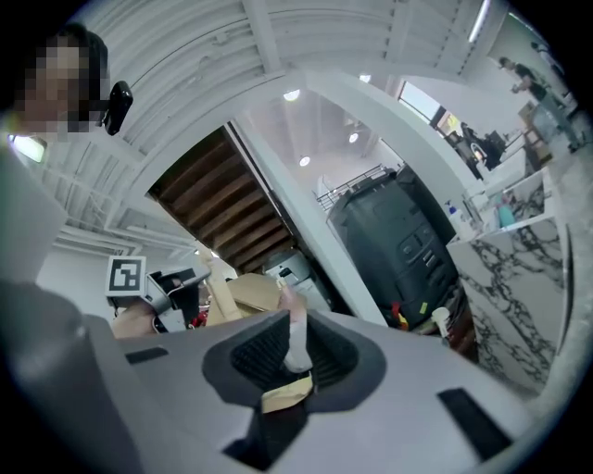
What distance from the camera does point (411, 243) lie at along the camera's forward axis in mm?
678

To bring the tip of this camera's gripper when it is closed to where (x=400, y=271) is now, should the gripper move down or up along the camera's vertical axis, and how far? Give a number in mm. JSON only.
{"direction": "down", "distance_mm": 132}

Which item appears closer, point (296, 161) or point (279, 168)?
point (279, 168)

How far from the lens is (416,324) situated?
57.7 centimetres

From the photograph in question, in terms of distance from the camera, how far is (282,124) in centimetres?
395.1

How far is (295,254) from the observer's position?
5.182 ft

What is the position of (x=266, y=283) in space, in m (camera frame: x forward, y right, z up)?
(0.813, -0.193, -0.276)

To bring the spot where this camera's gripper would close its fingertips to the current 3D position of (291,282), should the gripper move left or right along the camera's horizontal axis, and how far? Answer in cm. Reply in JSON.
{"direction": "left", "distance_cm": 6.6}

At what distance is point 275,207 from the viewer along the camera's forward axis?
6.595 ft

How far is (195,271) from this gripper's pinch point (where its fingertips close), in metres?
0.219

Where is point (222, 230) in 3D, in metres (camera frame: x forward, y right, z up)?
(1.973, -1.147, 0.112)

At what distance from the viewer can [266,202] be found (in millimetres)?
1978

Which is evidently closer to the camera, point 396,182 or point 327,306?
point 396,182

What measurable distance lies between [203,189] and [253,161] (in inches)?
33.22

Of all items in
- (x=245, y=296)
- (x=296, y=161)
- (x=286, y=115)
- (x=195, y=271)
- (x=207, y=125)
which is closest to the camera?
(x=195, y=271)

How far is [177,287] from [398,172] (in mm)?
1312

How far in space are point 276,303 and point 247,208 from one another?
64.28 inches

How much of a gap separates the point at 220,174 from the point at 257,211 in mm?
727

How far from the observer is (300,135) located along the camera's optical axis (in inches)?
179.78

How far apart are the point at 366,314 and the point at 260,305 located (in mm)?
523

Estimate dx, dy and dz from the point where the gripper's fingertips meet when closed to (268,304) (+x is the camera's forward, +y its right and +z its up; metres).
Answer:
(0.412, -0.112, -0.209)

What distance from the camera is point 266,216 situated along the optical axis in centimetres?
202.4

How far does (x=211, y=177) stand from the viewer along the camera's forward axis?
4.834ft

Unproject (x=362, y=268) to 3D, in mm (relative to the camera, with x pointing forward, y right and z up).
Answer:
(860, 423, -195)

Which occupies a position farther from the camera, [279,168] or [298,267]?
[298,267]

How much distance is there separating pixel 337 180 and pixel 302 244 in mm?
4334

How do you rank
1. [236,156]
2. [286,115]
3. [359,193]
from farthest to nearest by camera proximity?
[286,115] > [236,156] > [359,193]
